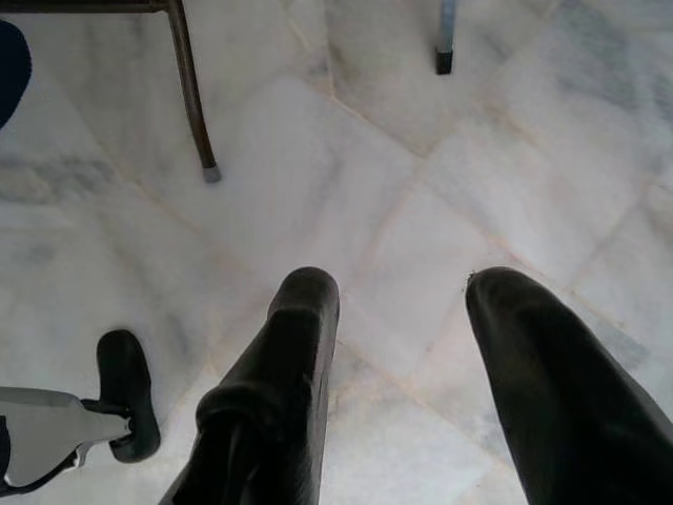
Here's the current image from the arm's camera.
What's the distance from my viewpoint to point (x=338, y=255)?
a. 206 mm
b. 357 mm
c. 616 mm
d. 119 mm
c.
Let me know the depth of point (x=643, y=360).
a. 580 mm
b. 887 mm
a.
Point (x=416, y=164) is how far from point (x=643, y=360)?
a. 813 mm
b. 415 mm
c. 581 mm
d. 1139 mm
b.
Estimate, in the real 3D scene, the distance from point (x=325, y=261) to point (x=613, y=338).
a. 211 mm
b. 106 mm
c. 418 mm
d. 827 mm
c.
